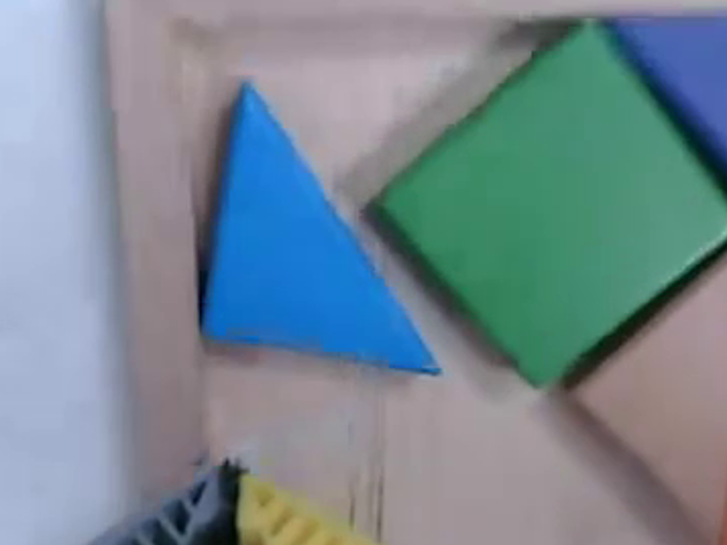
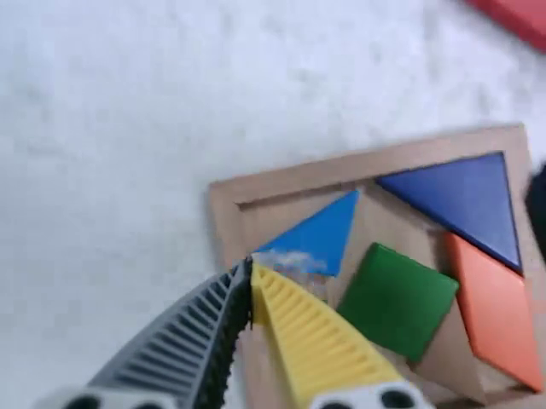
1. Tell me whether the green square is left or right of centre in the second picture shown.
Right.
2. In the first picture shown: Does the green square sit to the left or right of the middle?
Right.
